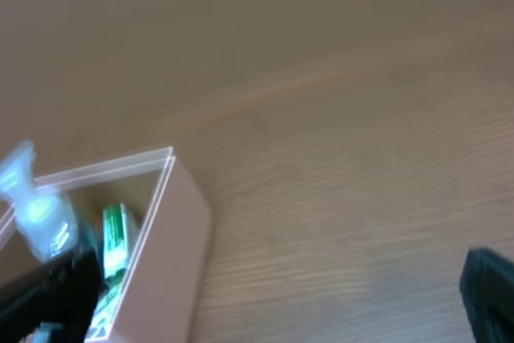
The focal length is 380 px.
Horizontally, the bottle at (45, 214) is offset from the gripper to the left.
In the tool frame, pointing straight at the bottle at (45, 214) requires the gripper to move down.
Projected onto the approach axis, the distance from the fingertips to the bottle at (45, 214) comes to 8.2 in.
